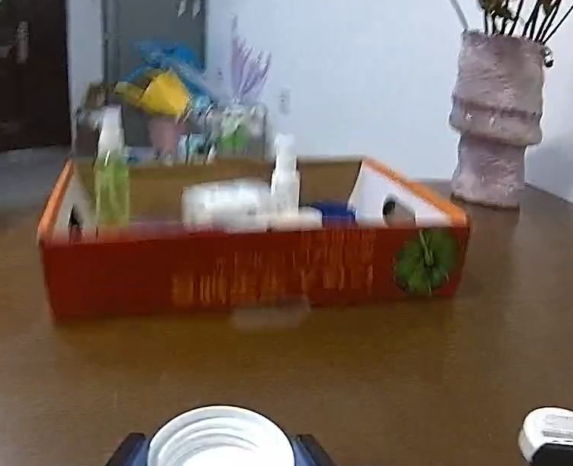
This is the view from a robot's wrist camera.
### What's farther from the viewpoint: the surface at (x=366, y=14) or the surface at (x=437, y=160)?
It would be the surface at (x=366, y=14).

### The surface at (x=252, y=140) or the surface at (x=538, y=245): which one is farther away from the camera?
I'd go with the surface at (x=252, y=140).

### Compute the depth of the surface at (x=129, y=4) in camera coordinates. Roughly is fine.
Approximately 289 cm.

